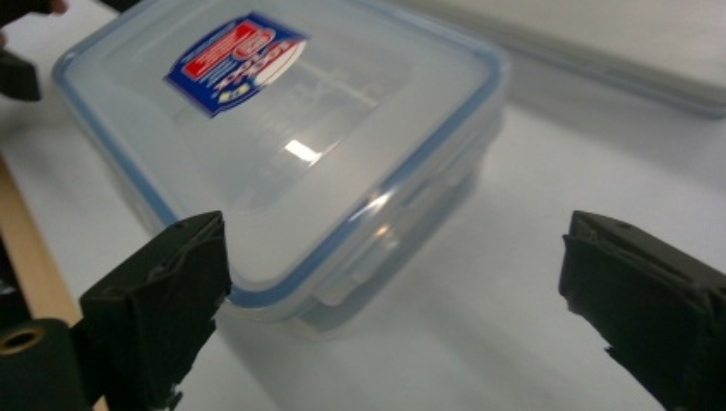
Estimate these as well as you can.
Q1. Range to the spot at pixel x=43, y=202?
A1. 23.8 cm

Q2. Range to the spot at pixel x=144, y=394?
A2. 6.0 cm

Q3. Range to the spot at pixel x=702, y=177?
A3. 16.2 cm

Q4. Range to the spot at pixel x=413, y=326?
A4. 15.5 cm

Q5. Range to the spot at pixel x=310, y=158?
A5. 12.0 cm

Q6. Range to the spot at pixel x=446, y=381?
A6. 14.3 cm

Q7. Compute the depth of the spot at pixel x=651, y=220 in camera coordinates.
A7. 15.8 cm

